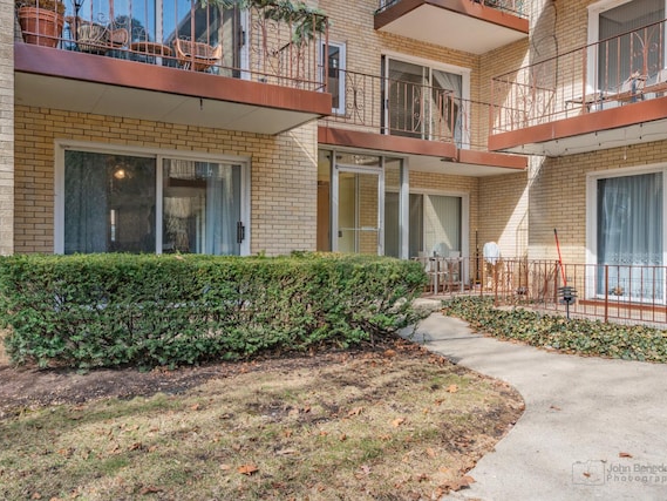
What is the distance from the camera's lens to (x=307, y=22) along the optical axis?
750 cm

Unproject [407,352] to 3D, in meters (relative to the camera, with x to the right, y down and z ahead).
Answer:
(0.92, 1.28, 6.44)

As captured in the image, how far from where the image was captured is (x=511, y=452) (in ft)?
11.7

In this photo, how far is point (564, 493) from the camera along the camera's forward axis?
303 centimetres

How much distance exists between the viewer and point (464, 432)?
12.9ft

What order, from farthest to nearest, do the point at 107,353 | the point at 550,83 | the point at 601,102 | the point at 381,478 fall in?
1. the point at 550,83
2. the point at 601,102
3. the point at 107,353
4. the point at 381,478

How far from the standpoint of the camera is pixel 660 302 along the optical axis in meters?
9.62

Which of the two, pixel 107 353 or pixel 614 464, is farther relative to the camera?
pixel 107 353

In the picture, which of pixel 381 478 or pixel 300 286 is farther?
pixel 300 286

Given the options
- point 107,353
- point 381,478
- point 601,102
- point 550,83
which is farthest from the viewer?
point 550,83

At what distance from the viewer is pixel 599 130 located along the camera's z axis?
28.6 feet

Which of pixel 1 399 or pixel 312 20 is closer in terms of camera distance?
pixel 1 399

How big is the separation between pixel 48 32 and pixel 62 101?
895 mm

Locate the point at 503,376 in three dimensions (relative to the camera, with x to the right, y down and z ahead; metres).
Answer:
(1.82, 1.34, 5.51)

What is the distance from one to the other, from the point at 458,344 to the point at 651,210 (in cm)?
559

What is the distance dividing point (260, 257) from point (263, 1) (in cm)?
357

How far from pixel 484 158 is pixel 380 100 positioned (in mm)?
2709

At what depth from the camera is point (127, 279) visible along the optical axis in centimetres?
507

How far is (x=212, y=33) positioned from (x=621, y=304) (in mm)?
8917

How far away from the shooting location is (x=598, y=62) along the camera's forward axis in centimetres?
1054

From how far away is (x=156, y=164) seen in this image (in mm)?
7981

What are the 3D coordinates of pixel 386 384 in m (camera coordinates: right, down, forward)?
(0.51, 1.31, 5.02)

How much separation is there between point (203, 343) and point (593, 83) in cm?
954
